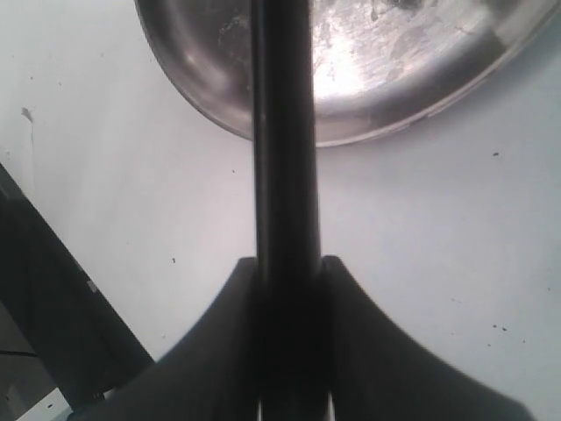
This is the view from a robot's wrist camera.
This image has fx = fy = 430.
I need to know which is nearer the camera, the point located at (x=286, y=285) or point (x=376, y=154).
The nearer one is the point located at (x=286, y=285).
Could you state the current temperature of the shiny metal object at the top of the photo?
Cannot be determined from the photo.
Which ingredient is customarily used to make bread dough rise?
Yeast.
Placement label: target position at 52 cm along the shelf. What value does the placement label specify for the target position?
The placement label specifies 52 cm.
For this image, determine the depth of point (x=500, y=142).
Around 18.2 centimeters.
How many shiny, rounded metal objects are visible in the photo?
One.
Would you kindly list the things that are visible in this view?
A shiny metal dish-like object, a pale speckled surface, and dark gripper-like parts.
